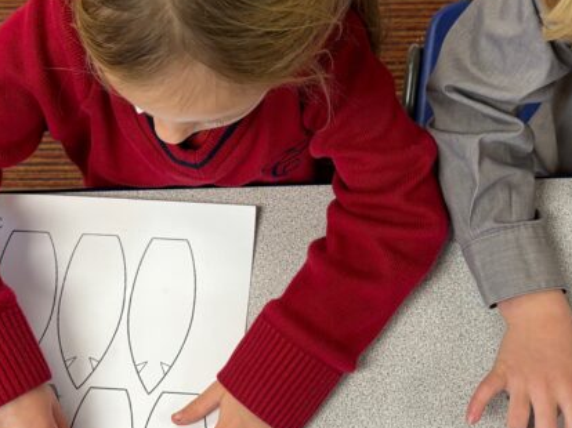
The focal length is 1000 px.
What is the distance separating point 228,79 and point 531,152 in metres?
0.30

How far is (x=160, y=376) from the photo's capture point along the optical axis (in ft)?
2.66

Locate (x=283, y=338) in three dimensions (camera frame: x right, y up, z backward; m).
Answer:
(0.00, -0.10, -0.78)

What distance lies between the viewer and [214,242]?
2.78 feet

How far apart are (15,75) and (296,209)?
10.1 inches

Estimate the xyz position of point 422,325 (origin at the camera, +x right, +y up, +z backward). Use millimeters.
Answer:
(112, -91, -815)

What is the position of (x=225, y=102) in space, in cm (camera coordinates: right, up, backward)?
(-4, 8, -74)

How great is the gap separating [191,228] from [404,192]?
18 cm

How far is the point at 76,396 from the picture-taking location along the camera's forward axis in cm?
81

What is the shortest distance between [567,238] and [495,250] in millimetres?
79

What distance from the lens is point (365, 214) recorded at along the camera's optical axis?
0.82 metres

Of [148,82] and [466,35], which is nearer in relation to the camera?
[148,82]

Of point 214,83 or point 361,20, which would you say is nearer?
point 214,83

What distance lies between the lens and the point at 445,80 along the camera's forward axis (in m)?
0.85

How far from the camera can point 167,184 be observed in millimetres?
974

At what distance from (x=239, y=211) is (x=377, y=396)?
0.20m

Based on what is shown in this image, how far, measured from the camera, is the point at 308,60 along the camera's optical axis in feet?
2.40

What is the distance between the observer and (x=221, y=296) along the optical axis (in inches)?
32.8

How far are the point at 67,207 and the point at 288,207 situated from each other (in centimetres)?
19

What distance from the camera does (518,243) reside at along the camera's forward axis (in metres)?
0.79

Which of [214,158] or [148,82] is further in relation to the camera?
[214,158]
